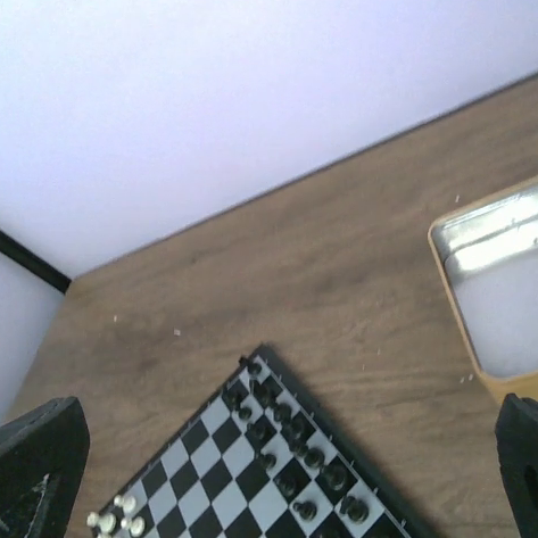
What up/down adjustment of the end effector, in its own frame, centers it on the black pawn @ (304,508)?
A) down: 27.8 centimeters
B) up: 27.8 centimeters
A

Still short of the black pawn @ (304,508) after the jaws advance 30 centimeters straight ahead?
A) No
B) Yes
A

side-to-side offset of the black pawn @ (304,508) from fingertips
Right: 1.4 centimeters.

